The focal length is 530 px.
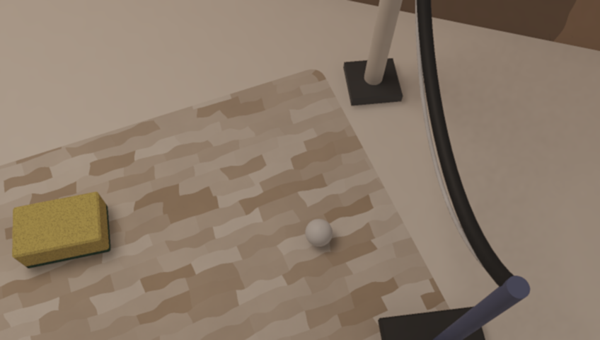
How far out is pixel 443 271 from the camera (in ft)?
1.83

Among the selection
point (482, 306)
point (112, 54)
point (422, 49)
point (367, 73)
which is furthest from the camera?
point (112, 54)

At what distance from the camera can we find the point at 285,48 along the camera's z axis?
0.69 m

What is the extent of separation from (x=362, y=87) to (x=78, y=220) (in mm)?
354

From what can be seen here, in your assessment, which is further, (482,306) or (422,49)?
(422,49)

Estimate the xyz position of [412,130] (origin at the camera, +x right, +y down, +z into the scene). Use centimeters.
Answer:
(13.6, -4.7, 63.9)

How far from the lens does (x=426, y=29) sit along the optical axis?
1.459 ft

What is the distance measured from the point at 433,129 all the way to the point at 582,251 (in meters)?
0.26

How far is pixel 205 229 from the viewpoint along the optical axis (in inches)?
22.54

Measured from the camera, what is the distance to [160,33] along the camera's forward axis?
703 mm

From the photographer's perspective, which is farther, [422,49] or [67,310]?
[67,310]

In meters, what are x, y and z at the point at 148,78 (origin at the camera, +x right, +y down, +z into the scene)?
(-0.190, -0.115, 0.667)

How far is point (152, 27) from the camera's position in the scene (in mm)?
707

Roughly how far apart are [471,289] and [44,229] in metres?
0.44

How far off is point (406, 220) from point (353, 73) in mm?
197

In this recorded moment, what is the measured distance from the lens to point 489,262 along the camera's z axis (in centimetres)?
35.8

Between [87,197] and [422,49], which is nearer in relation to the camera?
[422,49]

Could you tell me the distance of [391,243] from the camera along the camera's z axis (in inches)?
22.45

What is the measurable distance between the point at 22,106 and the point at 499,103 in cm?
58.2

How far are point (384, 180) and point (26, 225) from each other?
0.38 m

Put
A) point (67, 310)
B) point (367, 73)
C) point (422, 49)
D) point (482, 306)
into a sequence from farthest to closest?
point (367, 73), point (67, 310), point (422, 49), point (482, 306)

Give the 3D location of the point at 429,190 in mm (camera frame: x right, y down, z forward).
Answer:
(147, 23, 602)

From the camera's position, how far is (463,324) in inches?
16.17
